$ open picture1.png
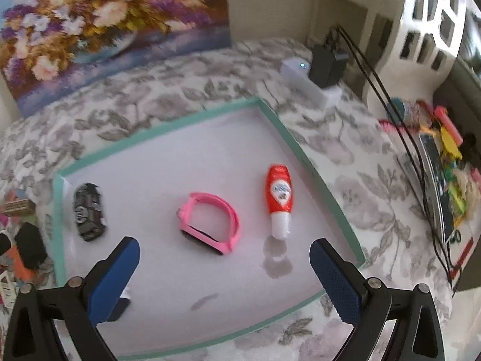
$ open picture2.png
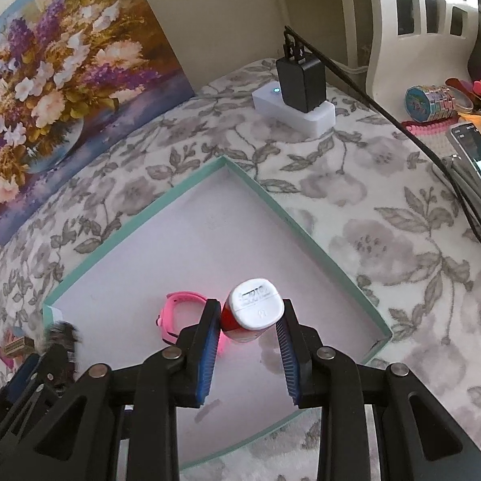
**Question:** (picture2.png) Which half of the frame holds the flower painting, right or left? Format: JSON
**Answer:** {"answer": "left"}

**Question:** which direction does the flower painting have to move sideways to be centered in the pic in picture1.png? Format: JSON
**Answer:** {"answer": "right"}

